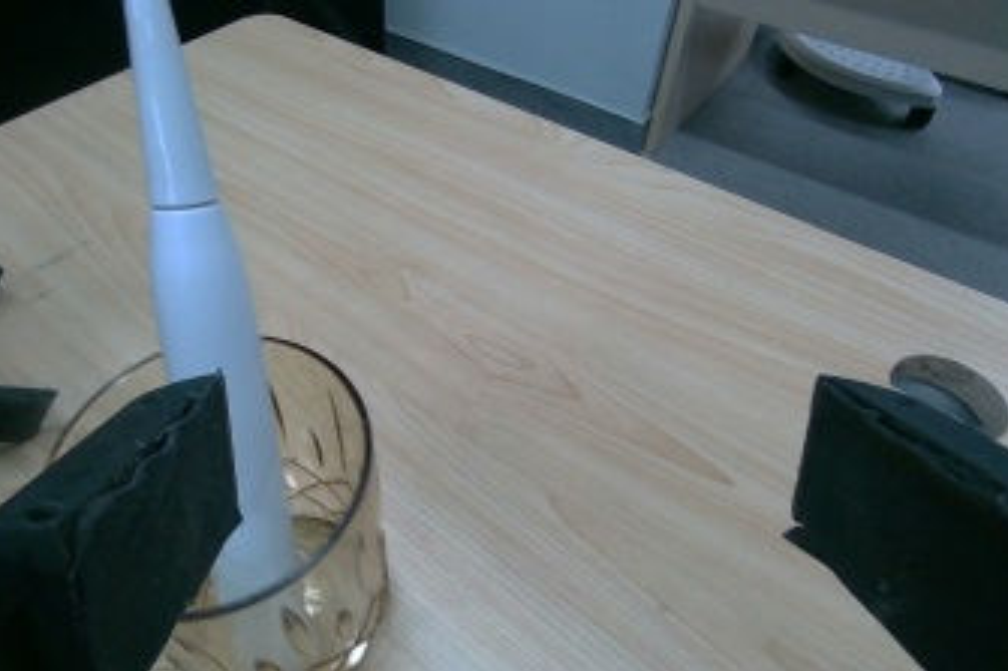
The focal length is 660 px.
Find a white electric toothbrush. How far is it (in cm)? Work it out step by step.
Pixel: (206, 314)
Opposite edges: (156, 305), (247, 287)
Size in the image = sqrt((247 - 156)^2 + (305 - 287)^2) = 93 px
Actual size ≈ 2.1 cm
Distance = focal length * actual size / size in the image = 660 * 2.1 / 93 = 14.9 cm
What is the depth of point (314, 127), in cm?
42.2
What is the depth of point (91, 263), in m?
0.34
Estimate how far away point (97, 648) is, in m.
0.06
